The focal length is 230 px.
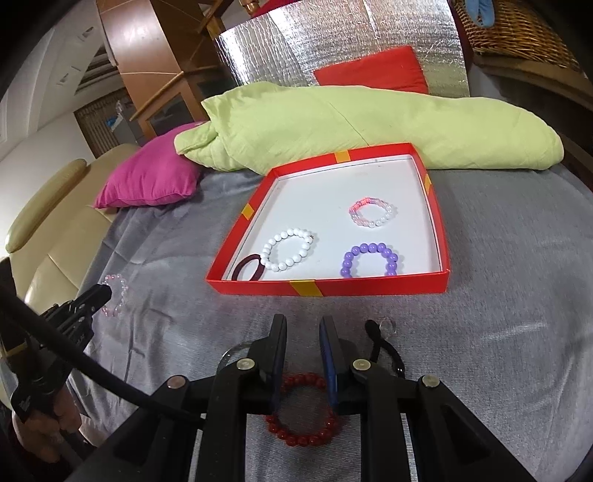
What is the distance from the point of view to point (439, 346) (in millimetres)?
144

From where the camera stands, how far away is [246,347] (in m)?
0.203

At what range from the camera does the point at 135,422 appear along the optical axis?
4.1 centimetres

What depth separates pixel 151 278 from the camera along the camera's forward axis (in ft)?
1.198

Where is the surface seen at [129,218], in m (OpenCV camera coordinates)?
(-0.553, -0.141, 0.576)

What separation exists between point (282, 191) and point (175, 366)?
1.057 ft

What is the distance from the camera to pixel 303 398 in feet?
0.509

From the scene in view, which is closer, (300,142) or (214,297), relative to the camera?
(214,297)

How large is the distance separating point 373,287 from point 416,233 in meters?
0.087

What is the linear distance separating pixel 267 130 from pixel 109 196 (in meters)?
0.542

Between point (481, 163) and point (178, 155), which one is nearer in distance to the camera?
point (481, 163)

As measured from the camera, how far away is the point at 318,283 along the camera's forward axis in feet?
0.661

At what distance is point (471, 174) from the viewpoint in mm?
269

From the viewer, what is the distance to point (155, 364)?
0.730 ft

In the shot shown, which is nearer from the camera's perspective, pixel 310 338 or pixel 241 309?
pixel 310 338

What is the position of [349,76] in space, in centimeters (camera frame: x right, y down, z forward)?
(18.3, -68.8, 62.6)

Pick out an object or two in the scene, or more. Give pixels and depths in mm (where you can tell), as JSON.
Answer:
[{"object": "dark red hair tie", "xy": [248, 268]}, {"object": "red box", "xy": [370, 287], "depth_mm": 188}, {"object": "red bead bracelet", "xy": [302, 412]}, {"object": "white bracelet", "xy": [287, 250]}, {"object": "black hair tie", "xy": [387, 352]}]

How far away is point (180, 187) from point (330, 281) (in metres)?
0.494
